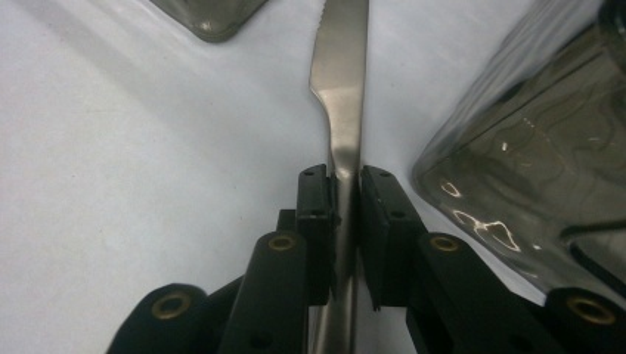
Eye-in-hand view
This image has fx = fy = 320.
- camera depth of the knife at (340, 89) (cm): 10.7
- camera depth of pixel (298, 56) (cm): 12.7
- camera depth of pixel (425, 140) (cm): 12.3
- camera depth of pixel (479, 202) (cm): 9.0
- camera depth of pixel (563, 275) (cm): 8.8
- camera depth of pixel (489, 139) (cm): 7.3
